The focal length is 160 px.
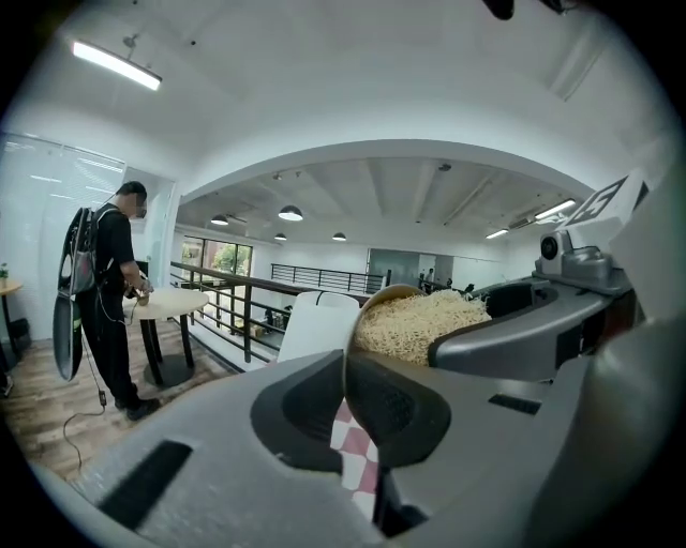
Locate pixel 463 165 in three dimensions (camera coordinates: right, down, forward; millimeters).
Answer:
(2567, -2268, 2587)

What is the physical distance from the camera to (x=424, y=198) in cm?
441.7

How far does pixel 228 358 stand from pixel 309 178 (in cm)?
438.7

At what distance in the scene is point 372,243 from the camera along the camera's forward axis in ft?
22.553

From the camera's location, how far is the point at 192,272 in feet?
5.971

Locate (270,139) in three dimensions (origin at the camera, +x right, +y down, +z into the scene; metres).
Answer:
(-0.740, -1.367, 1.311)

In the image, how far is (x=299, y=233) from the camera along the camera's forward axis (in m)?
7.628

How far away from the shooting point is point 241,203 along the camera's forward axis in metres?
5.178

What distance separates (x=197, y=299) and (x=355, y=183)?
14.728 feet

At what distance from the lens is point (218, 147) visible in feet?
5.489

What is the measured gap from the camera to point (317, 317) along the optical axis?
301 millimetres

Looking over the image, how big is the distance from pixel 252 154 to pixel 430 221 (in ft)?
21.737

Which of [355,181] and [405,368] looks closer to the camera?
[405,368]

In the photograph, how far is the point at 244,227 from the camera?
17.585 feet

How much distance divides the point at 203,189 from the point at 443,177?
4.886 metres

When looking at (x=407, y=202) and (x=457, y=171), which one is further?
(x=407, y=202)

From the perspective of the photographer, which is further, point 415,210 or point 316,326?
point 415,210

